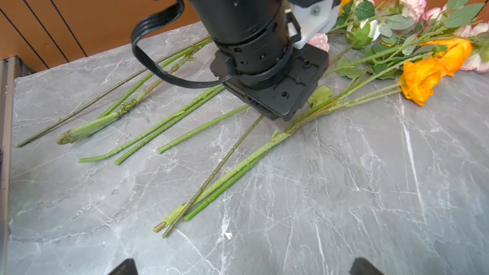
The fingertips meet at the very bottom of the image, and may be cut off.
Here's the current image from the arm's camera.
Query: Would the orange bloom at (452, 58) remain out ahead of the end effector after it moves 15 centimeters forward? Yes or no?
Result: yes
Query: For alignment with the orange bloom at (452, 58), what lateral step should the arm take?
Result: right by 32.1 centimeters
